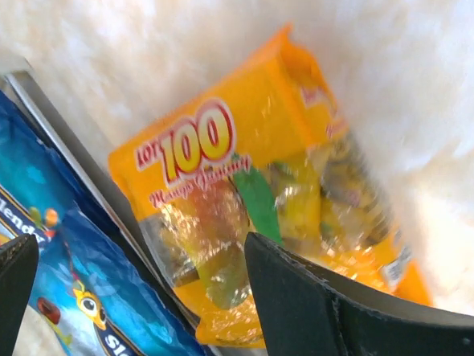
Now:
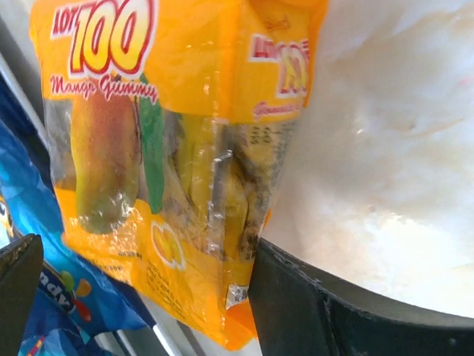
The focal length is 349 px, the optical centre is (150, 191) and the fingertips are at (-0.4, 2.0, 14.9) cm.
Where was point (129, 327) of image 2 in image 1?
out of view
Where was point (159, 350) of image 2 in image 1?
out of view
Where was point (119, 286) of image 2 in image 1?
out of view
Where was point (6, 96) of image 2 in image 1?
[89, 202]
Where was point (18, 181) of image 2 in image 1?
[115, 279]
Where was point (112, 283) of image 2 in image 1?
out of view
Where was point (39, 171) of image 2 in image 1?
[136, 268]
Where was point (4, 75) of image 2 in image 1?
[90, 189]
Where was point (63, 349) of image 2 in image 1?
out of view
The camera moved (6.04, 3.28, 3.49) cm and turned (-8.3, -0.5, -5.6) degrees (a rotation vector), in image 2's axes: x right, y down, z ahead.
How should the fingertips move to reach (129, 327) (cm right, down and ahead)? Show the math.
Match in image 1: out of view, so can't triangulate
Depth ~ 23.9 cm
Right of the camera = (x - centre x) * depth / focal length = (129 - 150) * 23.9 / 349 = -1.4 cm
Down from the camera = (y - centre y) * depth / focal length = (327 - 191) * 23.9 / 349 = 9.3 cm
From the fingertips = (right, down, depth) - fingertips = (-1.4, 9.3, 23.9) - (-0.4, 2.0, 14.9) = (-1.0, 7.3, 9.0) cm
Between the fingers? no
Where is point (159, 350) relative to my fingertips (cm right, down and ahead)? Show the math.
Match in image 1: out of view, so can't triangulate
Depth ~ 28.6 cm
Right of the camera ~ 0.7 cm
Down from the camera ~ 13.2 cm
From the fingertips = (right, down, depth) - fingertips = (0.7, 13.2, 28.6) - (-0.4, 2.0, 14.9) = (1.1, 11.2, 13.7) cm
Between the fingers? no
